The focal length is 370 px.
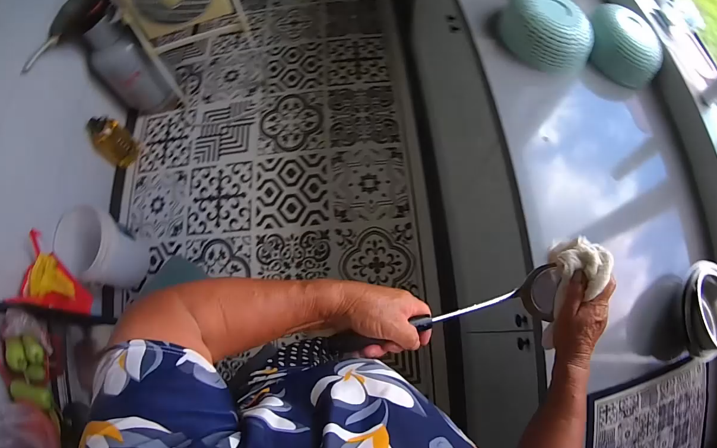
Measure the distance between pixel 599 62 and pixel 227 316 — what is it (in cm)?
97.9

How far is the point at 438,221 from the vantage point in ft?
4.75

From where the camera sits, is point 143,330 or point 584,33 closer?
point 143,330

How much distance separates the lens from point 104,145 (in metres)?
1.43

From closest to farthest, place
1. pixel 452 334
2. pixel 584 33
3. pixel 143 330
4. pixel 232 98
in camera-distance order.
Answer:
pixel 143 330
pixel 584 33
pixel 452 334
pixel 232 98

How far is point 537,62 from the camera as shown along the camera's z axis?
732mm

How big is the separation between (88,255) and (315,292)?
1217 mm

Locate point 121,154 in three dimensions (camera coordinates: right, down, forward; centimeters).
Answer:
(-117.5, -33.8, 151.6)

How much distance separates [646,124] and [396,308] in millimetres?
982

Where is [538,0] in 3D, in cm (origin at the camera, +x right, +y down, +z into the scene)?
(42.3, -52.0, 66.4)

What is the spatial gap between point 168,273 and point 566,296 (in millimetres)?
1486

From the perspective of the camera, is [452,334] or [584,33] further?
[452,334]

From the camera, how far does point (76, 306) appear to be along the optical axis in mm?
928

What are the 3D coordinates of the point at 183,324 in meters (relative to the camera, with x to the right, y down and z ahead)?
(-0.156, 0.091, 0.292)

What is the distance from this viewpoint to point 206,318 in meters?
0.31

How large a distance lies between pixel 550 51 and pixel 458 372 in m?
1.11

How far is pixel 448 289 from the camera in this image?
53.44 inches

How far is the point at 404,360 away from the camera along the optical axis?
128.8 centimetres

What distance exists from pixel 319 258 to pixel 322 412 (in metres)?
1.21

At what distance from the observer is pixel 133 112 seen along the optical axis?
1.73m

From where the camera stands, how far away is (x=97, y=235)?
1085mm

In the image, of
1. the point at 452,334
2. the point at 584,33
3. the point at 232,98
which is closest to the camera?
the point at 584,33
